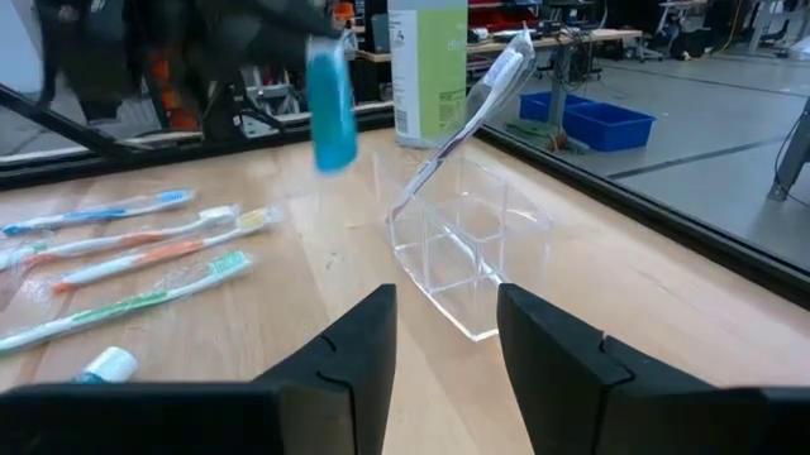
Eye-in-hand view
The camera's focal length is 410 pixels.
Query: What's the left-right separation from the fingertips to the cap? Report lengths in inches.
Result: 7.3 left
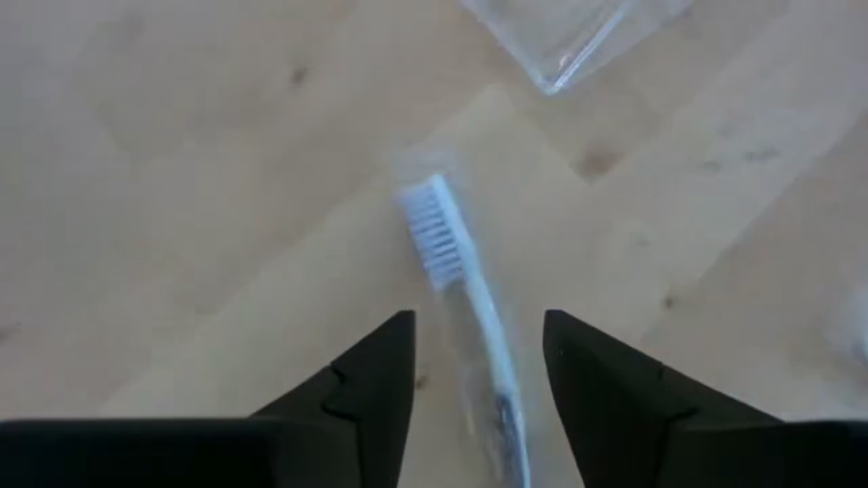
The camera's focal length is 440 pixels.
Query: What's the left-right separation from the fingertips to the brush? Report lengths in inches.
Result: 0.4 left
